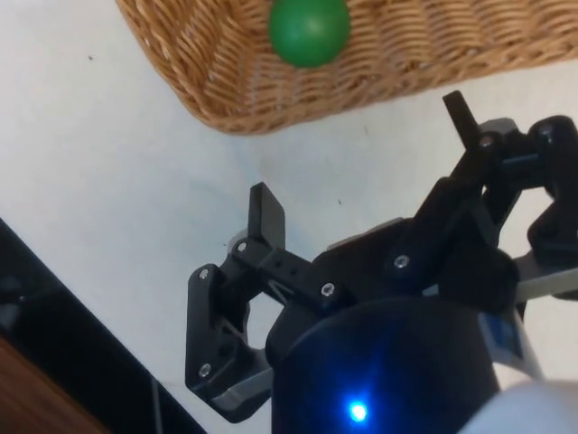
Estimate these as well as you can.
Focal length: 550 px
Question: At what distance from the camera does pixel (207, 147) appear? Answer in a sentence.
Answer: The camera is 40.1 cm from pixel (207, 147).

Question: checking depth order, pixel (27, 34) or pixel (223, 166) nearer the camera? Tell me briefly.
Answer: Pixel (27, 34), it seems.

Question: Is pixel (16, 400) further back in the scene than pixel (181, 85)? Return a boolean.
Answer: True

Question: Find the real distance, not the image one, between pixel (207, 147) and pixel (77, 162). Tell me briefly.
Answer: Close to 10.5 cm.

